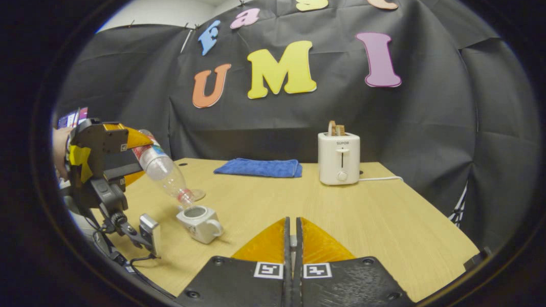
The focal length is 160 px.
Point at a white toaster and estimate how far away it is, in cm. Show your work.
Position in the image: (338, 148)
Endpoints: (318, 158), (359, 158)
Size in the image = 359 - 318 = 41 px
Physical size ≈ 12.6 cm
Depth = focal length × physical size / size in the image = 160 × 12.6 / 41 = 49.2 cm
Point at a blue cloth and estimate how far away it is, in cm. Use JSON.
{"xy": [267, 168], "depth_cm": 63.3}
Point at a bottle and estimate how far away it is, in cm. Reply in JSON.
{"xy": [163, 175], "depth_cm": 20.1}
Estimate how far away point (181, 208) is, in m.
0.222
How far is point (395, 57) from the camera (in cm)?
47.7
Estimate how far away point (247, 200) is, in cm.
39.6
